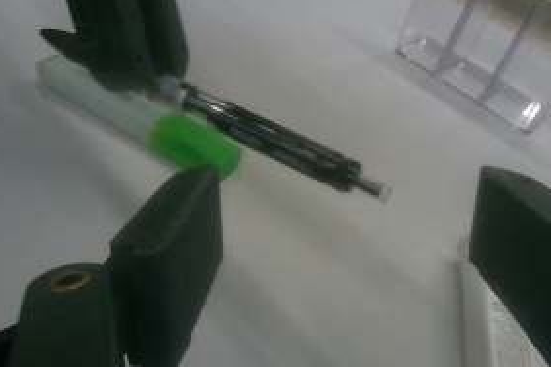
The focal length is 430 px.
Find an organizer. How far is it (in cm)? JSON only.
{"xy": [516, 8], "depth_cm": 27.7}
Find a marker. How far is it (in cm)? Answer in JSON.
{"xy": [174, 135], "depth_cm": 20.6}
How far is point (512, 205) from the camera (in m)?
0.09
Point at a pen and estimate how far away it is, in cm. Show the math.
Position in the image: (254, 131)
Edge pixels: (265, 154), (278, 126)
Size in the image = sqrt((278 - 265)**2 + (154 - 126)**2) = 31 px
Physical size ~ 1.0 cm
Distance from the camera = focal length * physical size / size in the image = 430 * 1.0 / 31 = 13.9 cm
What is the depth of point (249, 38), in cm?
31.6
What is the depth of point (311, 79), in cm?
29.6
